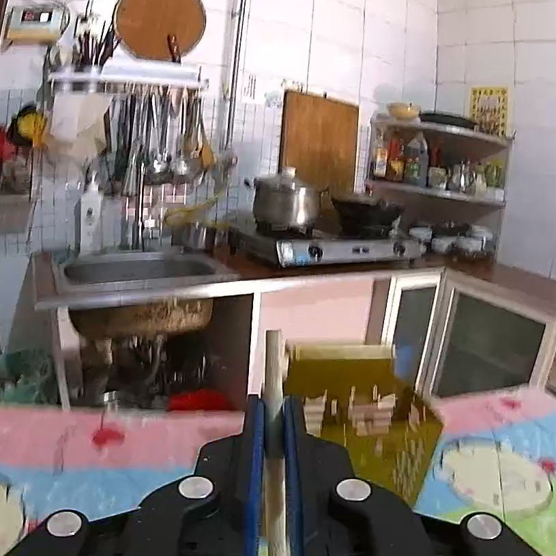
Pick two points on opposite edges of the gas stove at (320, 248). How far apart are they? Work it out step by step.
True size ≈ 76.7 cm
Edge pixels: (227, 241), (417, 257)
Size in pixels = √((417 - 227)² + (257 - 241)²) = 191 px
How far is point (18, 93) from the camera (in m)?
1.14
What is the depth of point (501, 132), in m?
1.89
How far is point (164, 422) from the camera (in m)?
0.49
